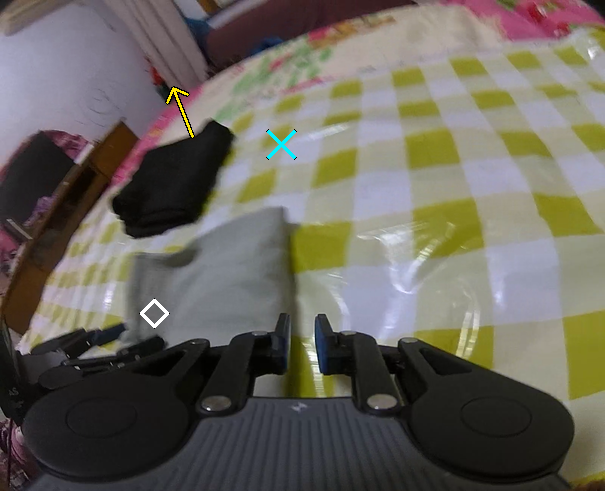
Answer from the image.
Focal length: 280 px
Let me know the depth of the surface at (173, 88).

195.9 centimetres.

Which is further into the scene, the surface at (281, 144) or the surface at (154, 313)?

The surface at (281, 144).

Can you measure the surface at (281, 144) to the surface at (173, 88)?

228.3 centimetres.

